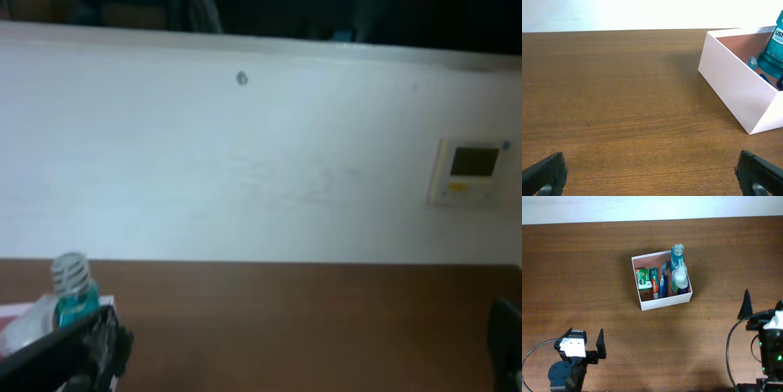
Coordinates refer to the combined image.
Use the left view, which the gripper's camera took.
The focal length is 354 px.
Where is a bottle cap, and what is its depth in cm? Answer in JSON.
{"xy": [69, 288], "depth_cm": 34.0}
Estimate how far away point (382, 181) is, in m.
0.63
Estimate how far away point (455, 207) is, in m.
0.66
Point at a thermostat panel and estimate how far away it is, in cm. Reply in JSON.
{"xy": [475, 172], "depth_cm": 62.7}
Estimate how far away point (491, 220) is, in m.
0.68
